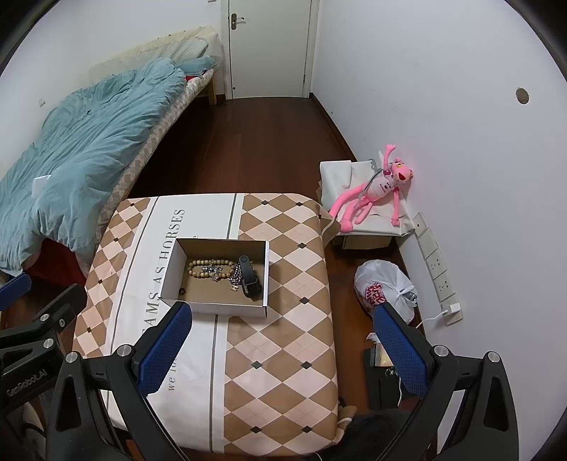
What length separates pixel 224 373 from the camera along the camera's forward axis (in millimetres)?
315

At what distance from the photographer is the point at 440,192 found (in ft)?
1.975

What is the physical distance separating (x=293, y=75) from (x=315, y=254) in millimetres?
2298

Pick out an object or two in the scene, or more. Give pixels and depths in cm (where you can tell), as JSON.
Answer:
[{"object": "pink plush toy", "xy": [375, 188], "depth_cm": 84.5}, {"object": "white plastic bag", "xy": [384, 289], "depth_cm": 69.4}, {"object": "wooden bead bracelet", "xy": [207, 268]}, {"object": "black wristband", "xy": [250, 280], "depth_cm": 36.5}, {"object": "patterned tablecloth", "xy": [283, 337], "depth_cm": 35.8}, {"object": "open white cardboard box", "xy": [212, 307], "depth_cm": 33.4}]

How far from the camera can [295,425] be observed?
267 millimetres

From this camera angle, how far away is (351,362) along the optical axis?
71.0 cm

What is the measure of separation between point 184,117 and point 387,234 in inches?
81.85

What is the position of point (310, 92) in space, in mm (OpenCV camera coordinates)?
(329, -1692, 2059)

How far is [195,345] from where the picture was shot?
33.8 cm

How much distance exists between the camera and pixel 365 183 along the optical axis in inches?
35.62

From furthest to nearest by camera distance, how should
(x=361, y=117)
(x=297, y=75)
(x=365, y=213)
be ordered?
(x=297, y=75)
(x=361, y=117)
(x=365, y=213)

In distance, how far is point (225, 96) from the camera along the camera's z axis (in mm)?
2003

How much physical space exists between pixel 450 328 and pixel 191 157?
1.717m

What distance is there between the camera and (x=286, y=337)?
0.357 metres

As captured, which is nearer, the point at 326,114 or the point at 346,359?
the point at 346,359

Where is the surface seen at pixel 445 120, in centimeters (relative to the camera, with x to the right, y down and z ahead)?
(55.2, -41.0, 49.6)

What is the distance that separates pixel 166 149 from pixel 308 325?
5.521 feet

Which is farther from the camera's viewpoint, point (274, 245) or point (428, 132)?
point (428, 132)
